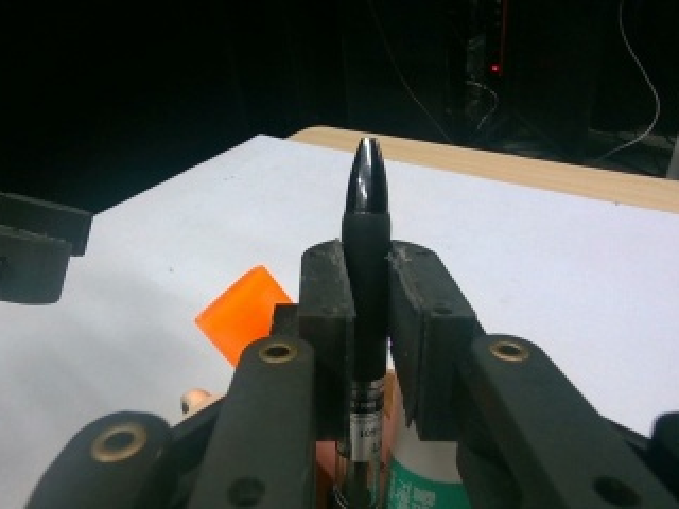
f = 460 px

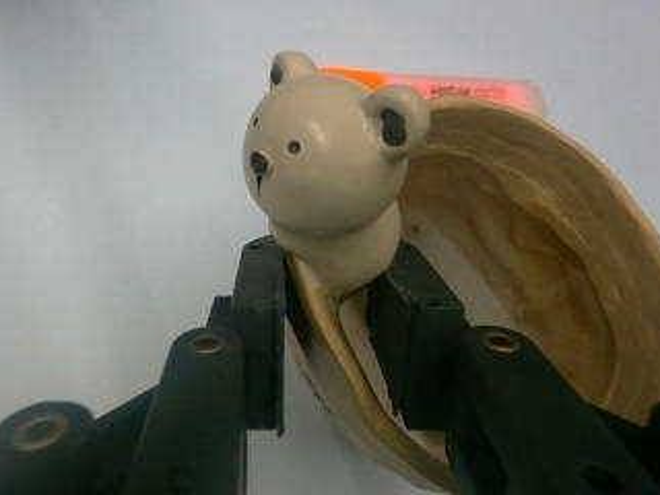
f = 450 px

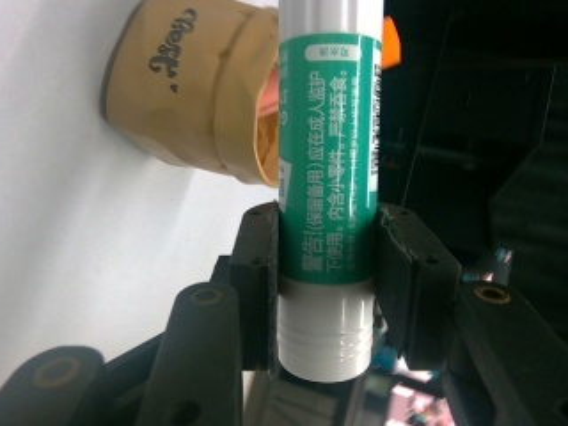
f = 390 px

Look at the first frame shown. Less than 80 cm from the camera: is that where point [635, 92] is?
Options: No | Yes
No
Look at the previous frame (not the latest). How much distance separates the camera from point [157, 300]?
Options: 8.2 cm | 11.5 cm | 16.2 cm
16.2 cm
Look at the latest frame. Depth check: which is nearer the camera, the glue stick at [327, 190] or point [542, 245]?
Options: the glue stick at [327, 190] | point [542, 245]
the glue stick at [327, 190]
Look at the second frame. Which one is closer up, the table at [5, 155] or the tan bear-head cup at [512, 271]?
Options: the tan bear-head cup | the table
the tan bear-head cup
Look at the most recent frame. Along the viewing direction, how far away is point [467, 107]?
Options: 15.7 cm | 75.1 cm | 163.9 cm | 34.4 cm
163.9 cm
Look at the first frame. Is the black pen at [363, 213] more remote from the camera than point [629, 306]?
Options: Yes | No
No
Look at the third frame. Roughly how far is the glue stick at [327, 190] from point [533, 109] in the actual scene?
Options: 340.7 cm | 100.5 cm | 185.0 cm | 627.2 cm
185.0 cm
